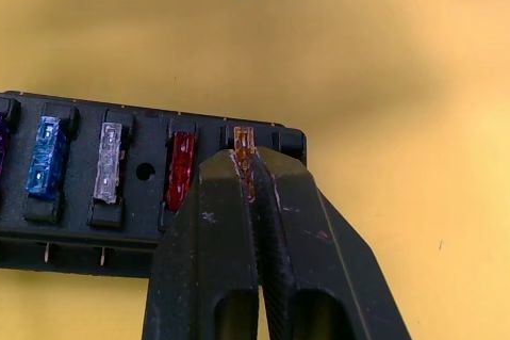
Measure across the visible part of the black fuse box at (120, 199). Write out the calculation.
Actual span ~ 4.8 cm
Edges: (115, 274), (128, 107)
Span in the image = sqrt((128 - 115)**2 + (274 - 107)**2) = 168 px
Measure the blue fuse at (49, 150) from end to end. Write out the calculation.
Actual span ~ 2.2 cm
Edges: (42, 197), (55, 117)
Span in the image = sqrt((55 - 42)**2 + (197 - 117)**2) = 81 px
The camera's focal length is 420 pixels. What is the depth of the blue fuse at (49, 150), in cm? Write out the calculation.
Distance = focal length * actual span / span in the image = 420 * 2.2 / 81 = 11.4 cm
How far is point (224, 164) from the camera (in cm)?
8.6
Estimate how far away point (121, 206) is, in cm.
11.1
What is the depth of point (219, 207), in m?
0.070
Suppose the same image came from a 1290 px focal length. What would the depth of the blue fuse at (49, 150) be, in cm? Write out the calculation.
Distance = focal length * actual span / span in the image = 1290 * 2.2 / 81 = 35.0 cm
